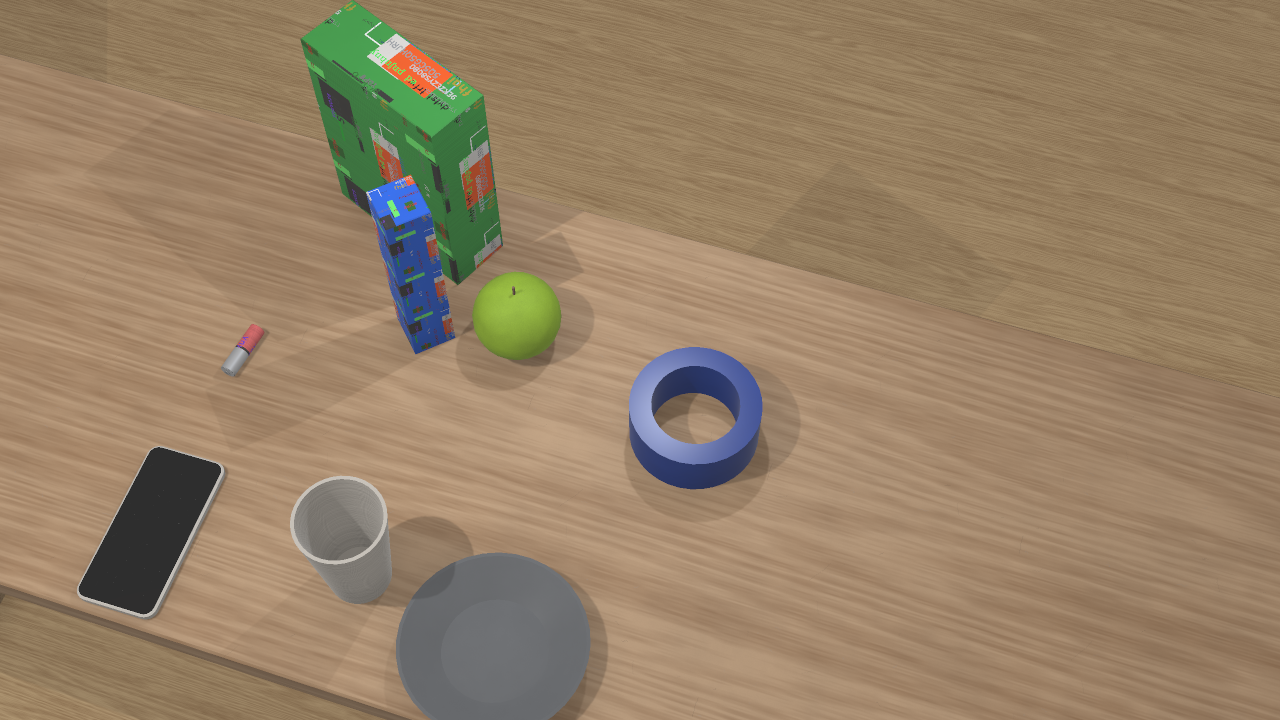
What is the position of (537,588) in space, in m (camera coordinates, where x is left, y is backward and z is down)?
(0.084, -1.280, 0.188)

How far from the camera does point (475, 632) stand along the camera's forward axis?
1.27 metres

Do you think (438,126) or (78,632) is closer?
(438,126)

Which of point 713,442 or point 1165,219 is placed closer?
point 713,442

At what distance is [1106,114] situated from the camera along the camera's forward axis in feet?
8.89

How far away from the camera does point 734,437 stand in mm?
1311

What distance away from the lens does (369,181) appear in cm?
142.3

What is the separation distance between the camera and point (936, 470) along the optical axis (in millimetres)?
1349

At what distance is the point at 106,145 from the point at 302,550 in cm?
55.6

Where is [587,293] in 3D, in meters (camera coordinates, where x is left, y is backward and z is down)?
(0.049, -1.441, -0.061)

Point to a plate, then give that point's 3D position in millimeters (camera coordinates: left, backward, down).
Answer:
(493, 641), at (119, -1266, 229)

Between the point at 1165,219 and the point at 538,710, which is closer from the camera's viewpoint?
the point at 538,710

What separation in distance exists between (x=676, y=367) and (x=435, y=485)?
0.23 m

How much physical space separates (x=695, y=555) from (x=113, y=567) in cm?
48.4

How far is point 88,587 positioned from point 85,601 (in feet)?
0.04

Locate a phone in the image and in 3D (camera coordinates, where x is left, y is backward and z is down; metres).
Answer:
(151, 532), at (0.410, -1.310, 0.145)

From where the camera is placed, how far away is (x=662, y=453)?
1.30 metres

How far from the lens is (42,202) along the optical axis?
4.896 ft

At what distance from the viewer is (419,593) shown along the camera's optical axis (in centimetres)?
126.7
